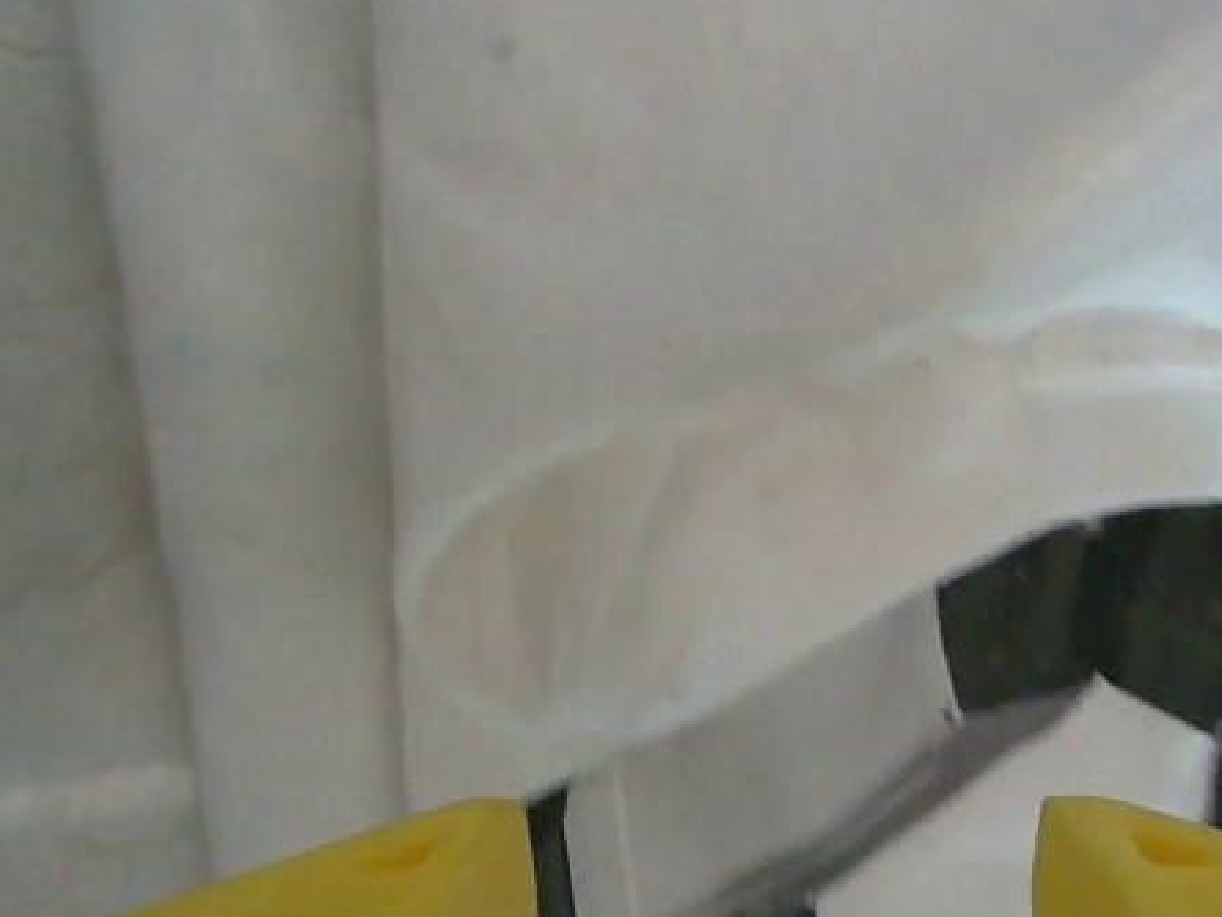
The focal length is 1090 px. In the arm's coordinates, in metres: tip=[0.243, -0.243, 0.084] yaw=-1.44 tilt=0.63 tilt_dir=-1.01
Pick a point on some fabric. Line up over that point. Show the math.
Fabric: pixel (873, 169)
Going straight down, the gripper lands at: (513, 626)
Gap right in the image ≈ 0.056 m
Gap up in the image ≈ 0.060 m
Image right, in the arm's axes = (cos(yaw), sin(yaw)) = (cos(-1.44), sin(-1.44)) = (0.130, -0.991)
Image up, in the arm's axes = (-sin(yaw), cos(yaw)) = (0.991, 0.130)
Move = gap right × image right + gap up × image up = 0.056 × (0.130, -0.991) + 0.060 × (0.991, 0.130) = (0.067, -0.048) m
Target = tip + move = (0.243, -0.243) + (0.067, -0.048) = (0.310, -0.291) m
Length of the move = √(0.067² + (-0.048)²) = 0.082 m
Lined up before moving (within 0.02 m)? 0.082 ≥ 0.02, so no
